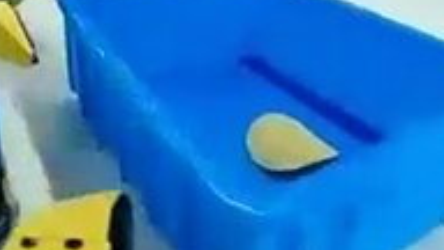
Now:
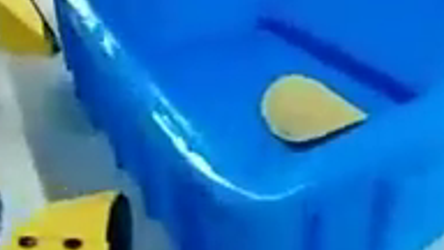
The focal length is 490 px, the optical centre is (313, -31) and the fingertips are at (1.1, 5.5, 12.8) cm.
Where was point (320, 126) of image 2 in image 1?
[297, 159]
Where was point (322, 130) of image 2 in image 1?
[299, 163]
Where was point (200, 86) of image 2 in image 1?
[194, 115]
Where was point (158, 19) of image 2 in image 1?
[159, 52]
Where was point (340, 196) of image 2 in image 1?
[312, 219]
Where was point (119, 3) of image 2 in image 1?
[124, 35]
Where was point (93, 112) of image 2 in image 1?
[99, 130]
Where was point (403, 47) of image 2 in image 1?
[372, 96]
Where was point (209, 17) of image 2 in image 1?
[203, 54]
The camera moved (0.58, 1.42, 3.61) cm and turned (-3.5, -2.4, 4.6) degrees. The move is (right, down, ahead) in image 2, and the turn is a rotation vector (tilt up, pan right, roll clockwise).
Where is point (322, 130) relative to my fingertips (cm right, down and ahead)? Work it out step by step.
Same point in image 1: (299, 163)
Lens distortion: too large to triangulate
Estimated depth ≈ 21.0 cm
Right of the camera ≈ 0.4 cm
Down from the camera ≈ 7.2 cm
From the fingertips = (right, down, depth) − fingertips = (0.4, 7.2, 21.0) − (1.1, 5.5, 12.8) = (-0.7, 1.7, 8.2) cm
Is that point where the fingertips would close? no
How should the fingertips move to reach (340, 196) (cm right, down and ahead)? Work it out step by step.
Same point in image 1: (312, 219)
Lens distortion: too large to triangulate
Estimated depth ≈ 9.4 cm
Right of the camera ≈ 0.6 cm
Down from the camera ≈ 4.7 cm
From the fingertips = (right, down, depth) − fingertips = (0.6, 4.7, 9.4) − (1.1, 5.5, 12.8) = (-0.5, -0.8, -3.4) cm
Is that point where the fingertips would close? maybe
